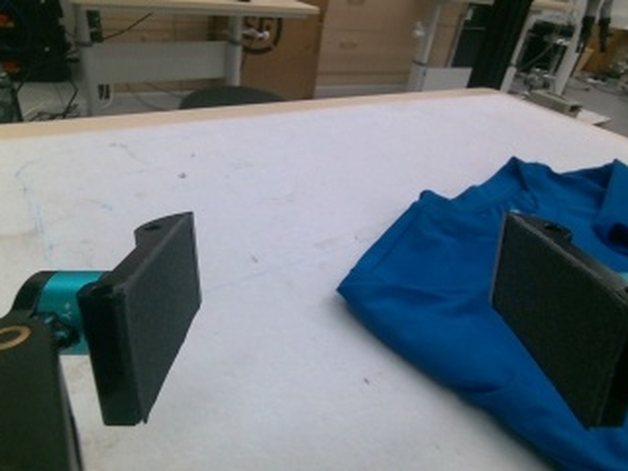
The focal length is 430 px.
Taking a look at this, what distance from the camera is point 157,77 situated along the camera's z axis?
1.713m

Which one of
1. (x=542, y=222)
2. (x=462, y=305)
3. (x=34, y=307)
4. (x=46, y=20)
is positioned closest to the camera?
(x=34, y=307)

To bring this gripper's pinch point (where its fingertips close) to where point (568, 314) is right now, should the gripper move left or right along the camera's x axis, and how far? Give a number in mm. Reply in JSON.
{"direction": "right", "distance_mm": 40}

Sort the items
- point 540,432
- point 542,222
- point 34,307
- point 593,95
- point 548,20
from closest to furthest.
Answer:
1. point 34,307
2. point 542,222
3. point 540,432
4. point 548,20
5. point 593,95

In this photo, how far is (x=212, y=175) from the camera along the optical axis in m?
0.299

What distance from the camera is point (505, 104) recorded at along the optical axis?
58.3cm

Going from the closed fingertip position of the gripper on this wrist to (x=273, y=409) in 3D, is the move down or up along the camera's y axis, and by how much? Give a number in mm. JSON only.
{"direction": "down", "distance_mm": 62}

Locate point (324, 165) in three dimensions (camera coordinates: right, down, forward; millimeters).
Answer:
(8, -55, 336)

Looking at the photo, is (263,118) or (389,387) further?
(263,118)

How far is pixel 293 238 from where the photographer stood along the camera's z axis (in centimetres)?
25.0

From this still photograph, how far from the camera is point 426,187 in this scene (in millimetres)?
331

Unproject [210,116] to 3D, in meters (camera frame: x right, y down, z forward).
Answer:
(-0.095, -0.109, 0.390)

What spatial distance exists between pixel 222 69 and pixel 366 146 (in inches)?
65.53

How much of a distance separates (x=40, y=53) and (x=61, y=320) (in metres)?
2.670

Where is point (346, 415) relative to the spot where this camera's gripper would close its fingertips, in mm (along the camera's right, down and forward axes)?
(4, 65, 48)

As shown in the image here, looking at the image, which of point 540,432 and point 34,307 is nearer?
point 34,307

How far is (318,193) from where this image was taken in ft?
0.980

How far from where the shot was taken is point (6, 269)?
196 mm

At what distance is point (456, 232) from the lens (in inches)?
10.50

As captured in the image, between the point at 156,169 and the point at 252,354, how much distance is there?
0.568 feet

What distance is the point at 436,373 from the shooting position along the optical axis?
0.177m

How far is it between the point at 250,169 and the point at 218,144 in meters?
0.049

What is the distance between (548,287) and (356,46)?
2936 millimetres

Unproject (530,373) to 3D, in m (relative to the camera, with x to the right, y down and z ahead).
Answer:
(0.092, 0.059, 0.182)

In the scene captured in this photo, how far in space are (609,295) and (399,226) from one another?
191 mm

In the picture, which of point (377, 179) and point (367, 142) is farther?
point (367, 142)

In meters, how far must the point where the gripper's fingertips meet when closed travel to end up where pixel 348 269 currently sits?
0.122
